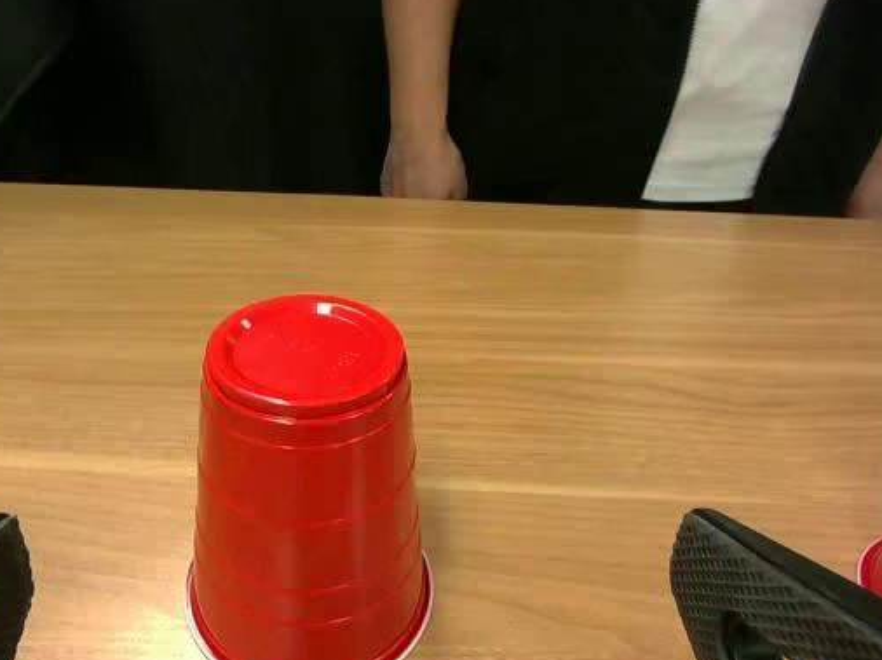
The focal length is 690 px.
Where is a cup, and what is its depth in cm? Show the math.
Pixel: (309, 580)
Edge pixels: (197, 495), (415, 495)
Apparent span = 415 - 197 = 218 px
Real span: about 6.8 cm
Depth = focal length * real span / apparent span = 690 * 6.8 / 218 = 21.5 cm
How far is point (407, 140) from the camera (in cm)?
64.6
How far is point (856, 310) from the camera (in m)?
0.46
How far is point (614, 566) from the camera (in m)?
0.28
